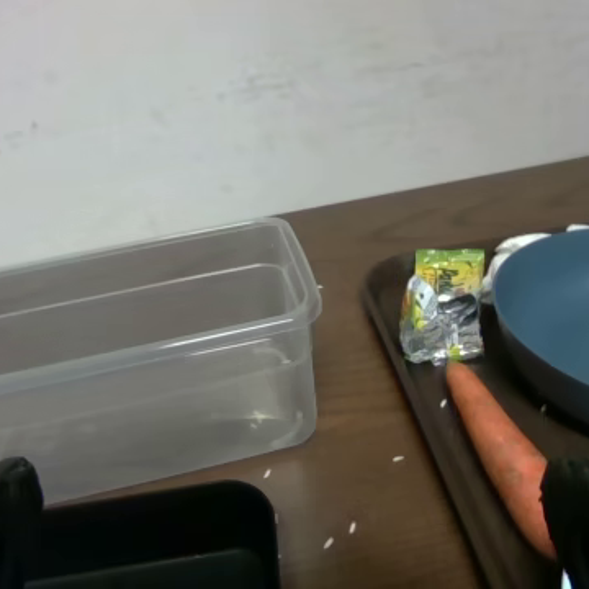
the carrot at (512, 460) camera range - 260 mm.
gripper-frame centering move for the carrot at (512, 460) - Right: 108 mm / down: 115 mm.
